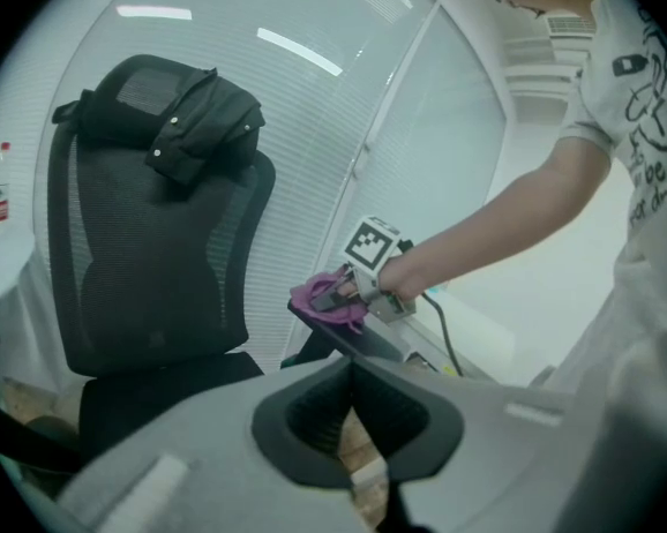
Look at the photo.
please estimate depth for the cloth at pixel (305,295)
=> 31.7 centimetres.
Any idea how far pixel (304,303) is from the cloth at pixel (305,295)?
=> 1.6 centimetres.
What distance separates pixel (446,245) from the camera?
=> 20.0 centimetres.
How far off is pixel (240,219) from whoever took this picture?
=> 40.6 centimetres.
